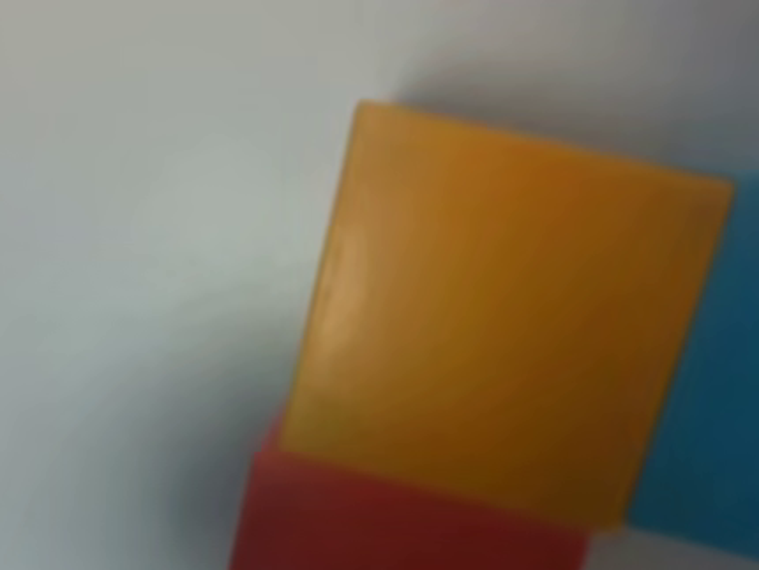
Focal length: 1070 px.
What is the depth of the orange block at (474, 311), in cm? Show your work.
Actual span ≈ 3.9 cm
Endpoints: (319, 275), (675, 359)
Span in pixels = √((675 − 319)² + (359 − 275)²) = 366 px
Depth = focal length × actual span ÷ span in pixels = 1070 × 3.9 ÷ 366 = 11.4 cm
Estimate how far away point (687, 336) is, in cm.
11.6
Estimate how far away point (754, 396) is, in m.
0.121
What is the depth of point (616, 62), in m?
0.149
